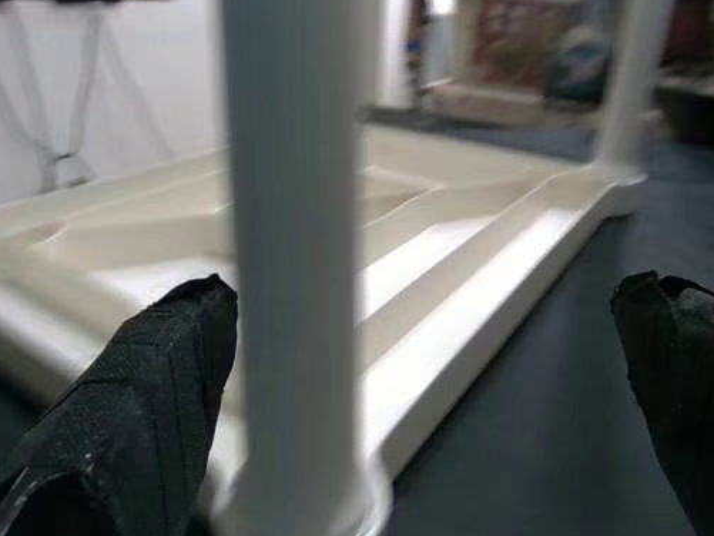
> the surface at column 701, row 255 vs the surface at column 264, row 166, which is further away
the surface at column 701, row 255
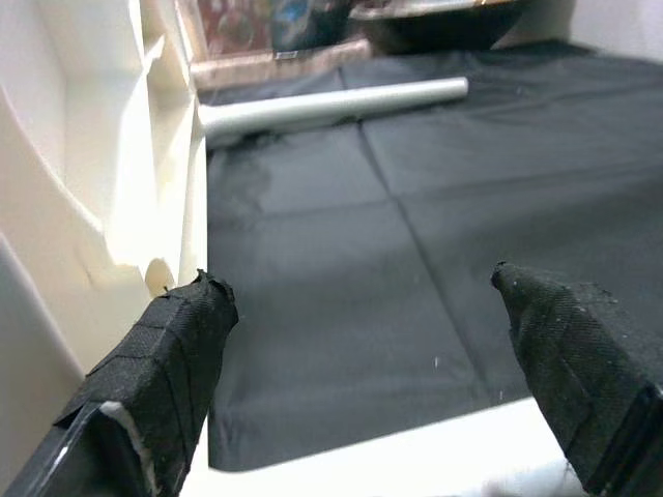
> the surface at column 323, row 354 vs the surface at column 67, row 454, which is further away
the surface at column 323, row 354
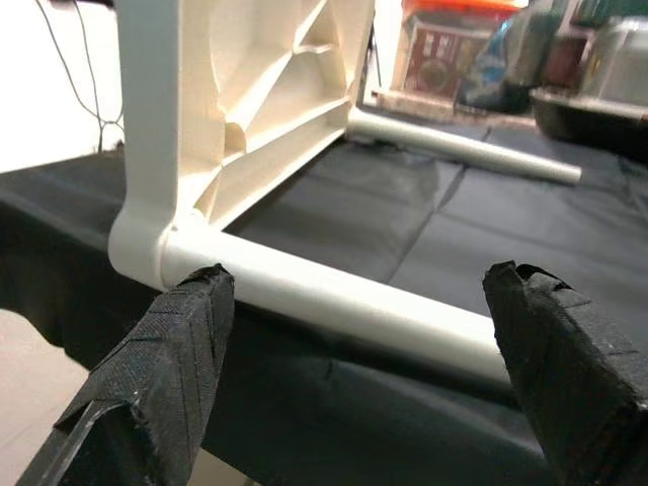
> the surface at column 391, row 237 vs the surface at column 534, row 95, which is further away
the surface at column 534, row 95
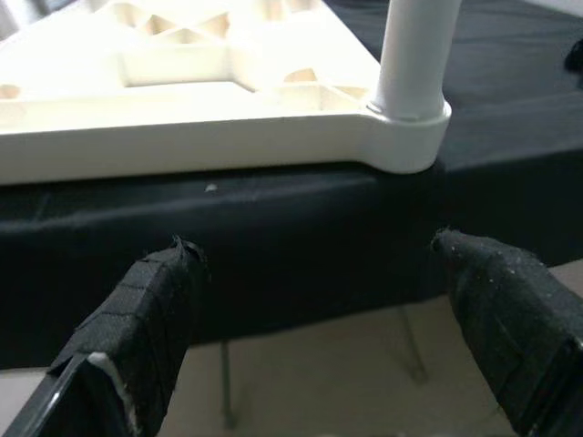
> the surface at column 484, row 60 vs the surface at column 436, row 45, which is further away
the surface at column 484, row 60
